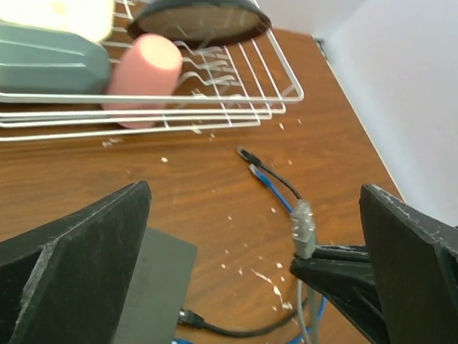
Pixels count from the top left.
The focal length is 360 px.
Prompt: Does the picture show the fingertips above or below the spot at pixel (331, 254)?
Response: The fingertips appear above the spot at pixel (331, 254) in the picture.

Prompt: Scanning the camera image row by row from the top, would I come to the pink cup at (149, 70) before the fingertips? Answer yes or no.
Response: Yes.

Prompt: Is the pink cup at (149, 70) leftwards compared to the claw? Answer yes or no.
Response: yes

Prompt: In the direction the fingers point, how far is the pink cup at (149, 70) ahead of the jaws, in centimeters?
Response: It's 23.7 centimeters.

